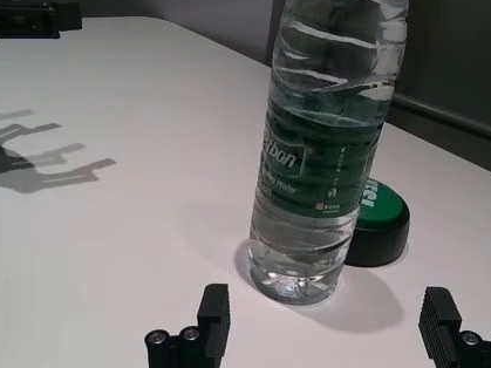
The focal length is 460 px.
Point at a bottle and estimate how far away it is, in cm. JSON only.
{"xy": [343, 26], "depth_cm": 19.4}
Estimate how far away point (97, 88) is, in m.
0.513
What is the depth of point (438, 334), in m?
0.156
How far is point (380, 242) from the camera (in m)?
0.318
